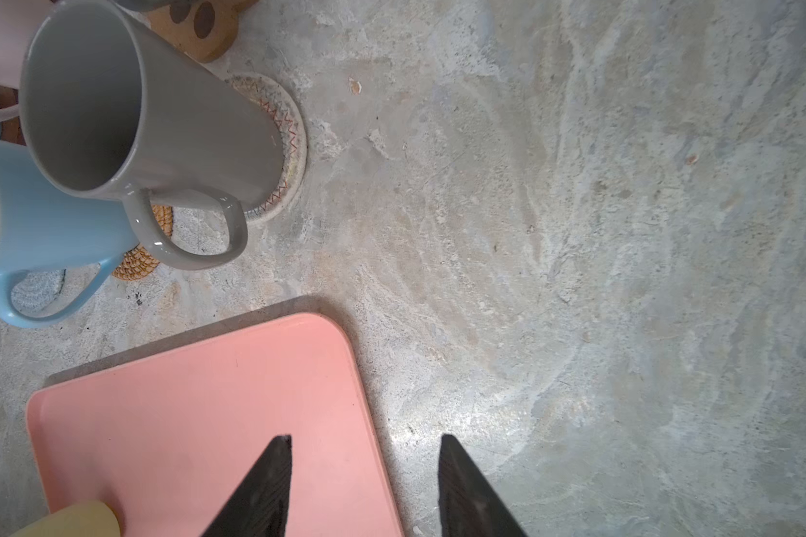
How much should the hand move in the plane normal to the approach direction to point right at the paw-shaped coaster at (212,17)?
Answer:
4.3 inches to the left, 5.4 inches up
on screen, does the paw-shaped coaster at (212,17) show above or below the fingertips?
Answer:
above
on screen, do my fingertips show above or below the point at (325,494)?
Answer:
above
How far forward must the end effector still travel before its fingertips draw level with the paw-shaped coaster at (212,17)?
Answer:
9.7 inches
